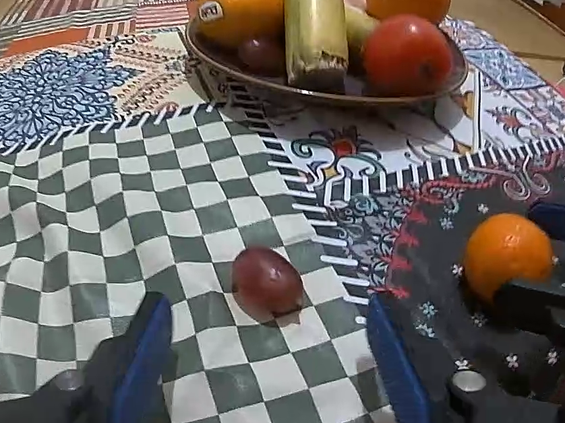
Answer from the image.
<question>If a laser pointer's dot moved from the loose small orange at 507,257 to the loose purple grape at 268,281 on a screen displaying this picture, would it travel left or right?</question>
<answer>left</answer>
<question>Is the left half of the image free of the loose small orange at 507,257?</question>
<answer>yes</answer>
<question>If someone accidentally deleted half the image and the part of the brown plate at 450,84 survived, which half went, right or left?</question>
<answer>left</answer>
